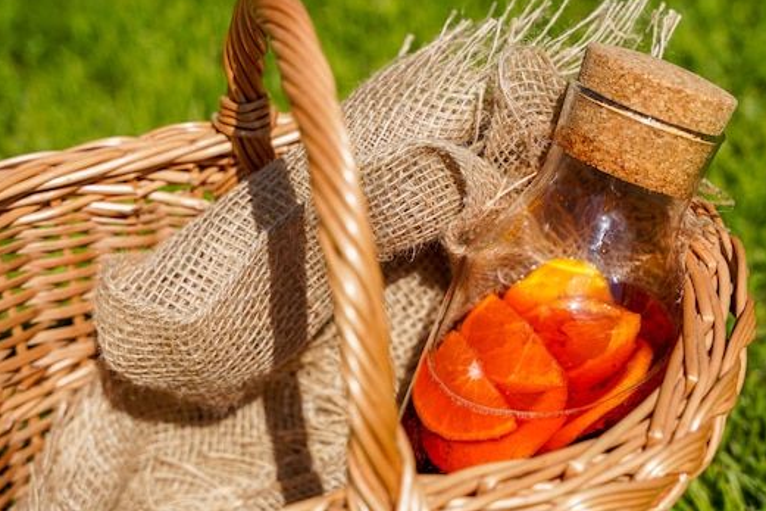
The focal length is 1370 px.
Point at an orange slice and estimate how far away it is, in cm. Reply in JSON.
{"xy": [505, 443], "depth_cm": 58.3}
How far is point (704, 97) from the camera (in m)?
0.569
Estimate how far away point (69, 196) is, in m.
0.723
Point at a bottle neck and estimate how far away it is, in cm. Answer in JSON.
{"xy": [632, 143], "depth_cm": 57.4}
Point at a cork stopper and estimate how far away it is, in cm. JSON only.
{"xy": [641, 136], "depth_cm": 57.1}
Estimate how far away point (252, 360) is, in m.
0.693
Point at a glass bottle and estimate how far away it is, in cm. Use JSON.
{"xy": [572, 271], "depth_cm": 60.0}
